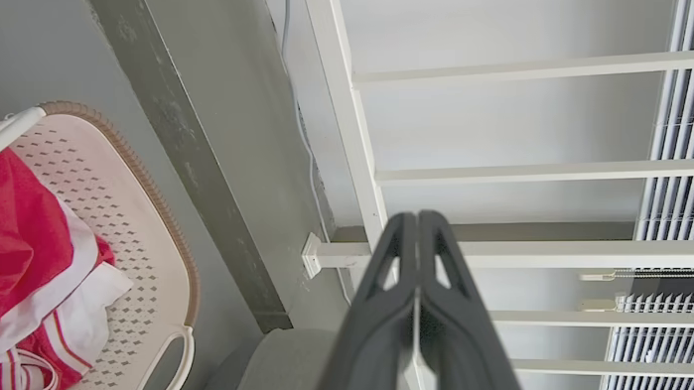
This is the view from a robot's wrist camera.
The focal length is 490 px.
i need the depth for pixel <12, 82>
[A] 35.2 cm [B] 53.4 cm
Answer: [B] 53.4 cm
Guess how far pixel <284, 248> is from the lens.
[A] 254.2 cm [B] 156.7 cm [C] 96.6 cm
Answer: [C] 96.6 cm
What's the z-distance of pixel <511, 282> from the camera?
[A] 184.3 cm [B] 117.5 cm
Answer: [B] 117.5 cm
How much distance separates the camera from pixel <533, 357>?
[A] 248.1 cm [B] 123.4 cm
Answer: [B] 123.4 cm
